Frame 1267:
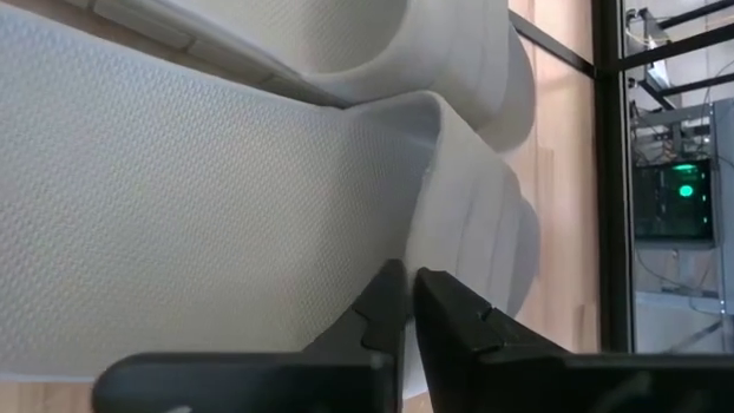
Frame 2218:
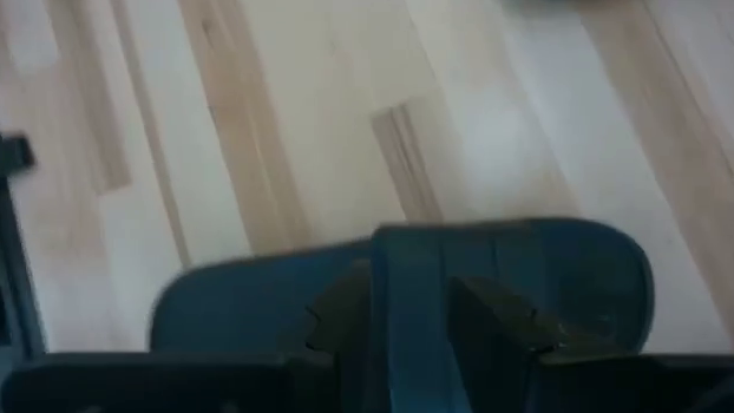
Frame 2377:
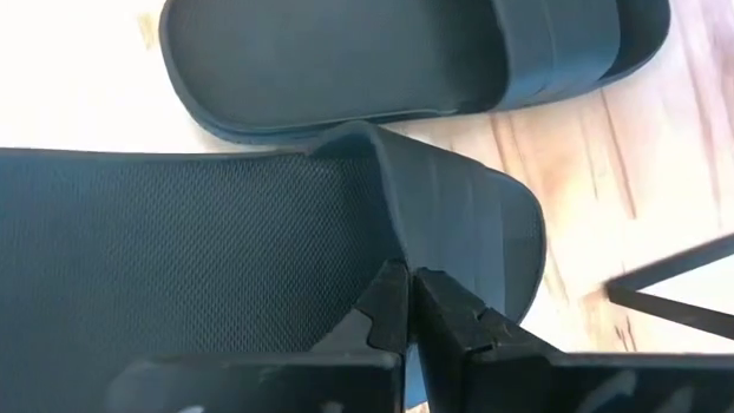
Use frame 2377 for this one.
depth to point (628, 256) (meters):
0.2
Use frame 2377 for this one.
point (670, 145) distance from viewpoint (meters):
0.2
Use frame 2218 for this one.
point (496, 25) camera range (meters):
0.2
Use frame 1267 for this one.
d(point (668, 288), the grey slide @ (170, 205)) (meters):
3.2
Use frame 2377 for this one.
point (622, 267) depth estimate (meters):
0.2
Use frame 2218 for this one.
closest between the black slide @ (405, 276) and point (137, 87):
black slide @ (405, 276)
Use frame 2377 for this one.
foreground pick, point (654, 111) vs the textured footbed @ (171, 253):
textured footbed @ (171, 253)
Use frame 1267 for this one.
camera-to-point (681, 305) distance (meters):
2.3
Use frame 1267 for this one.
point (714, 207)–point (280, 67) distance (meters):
2.7
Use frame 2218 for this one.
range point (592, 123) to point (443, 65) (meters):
0.1
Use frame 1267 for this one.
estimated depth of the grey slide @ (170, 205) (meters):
0.1
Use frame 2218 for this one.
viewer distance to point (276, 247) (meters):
0.2
